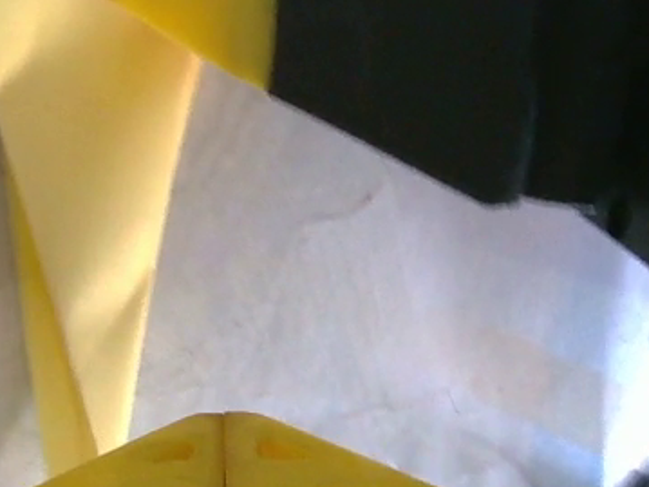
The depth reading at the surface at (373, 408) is 8.1 inches.
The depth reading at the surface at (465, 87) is 3.3 inches.
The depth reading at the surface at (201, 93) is 5.0 inches.
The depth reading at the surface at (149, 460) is 3.0 inches.
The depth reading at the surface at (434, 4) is 3.2 inches.
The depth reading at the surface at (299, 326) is 6.7 inches.
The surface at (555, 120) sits 3.6 inches from the camera.
